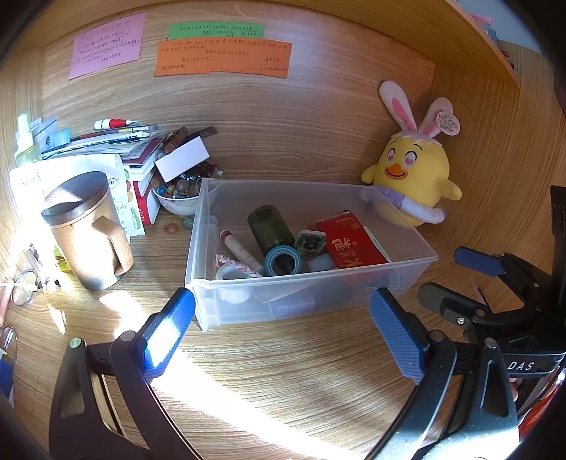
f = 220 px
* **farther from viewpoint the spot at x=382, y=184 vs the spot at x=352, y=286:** The spot at x=382, y=184.
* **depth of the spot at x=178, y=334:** 84 mm.
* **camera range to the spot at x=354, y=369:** 171 mm.
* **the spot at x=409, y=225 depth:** 248 mm.
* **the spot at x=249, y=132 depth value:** 333 mm.
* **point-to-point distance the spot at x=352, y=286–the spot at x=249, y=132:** 284 mm.
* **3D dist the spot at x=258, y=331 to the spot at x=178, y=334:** 126 mm.
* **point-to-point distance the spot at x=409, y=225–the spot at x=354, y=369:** 186 mm.
